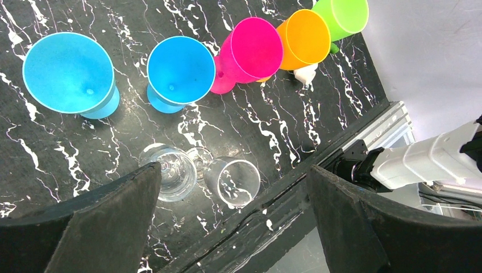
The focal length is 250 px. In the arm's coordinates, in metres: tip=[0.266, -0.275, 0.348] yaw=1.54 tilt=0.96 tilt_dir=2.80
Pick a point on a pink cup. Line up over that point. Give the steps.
Pink cup: at (248, 60)
Spot straight below the gripper: (182, 156)
Offset right in the picture ≈ 0.124 m
Offset up in the picture ≈ 0.154 m
Picture right, in the arm's axes = (cos(yaw), sin(yaw)) = (cos(1.54), sin(1.54)) = (0.031, 1.000)
Picture up, in the arm's axes = (-sin(yaw), cos(yaw)) = (-1.000, 0.031)
Move = offset right * picture right + offset up * picture up = 0.124 * (0.031, 1.000) + 0.154 * (-1.000, 0.031) = (-0.150, 0.129) m
New position = tip + move = (0.266, -0.275) + (-0.150, 0.129) = (0.116, -0.146) m
Distance to move = sqrt((-0.150)^2 + 0.129^2) = 0.198 m
Lined up before moving (within 0.02 m)? 0.198 >= 0.02, so no
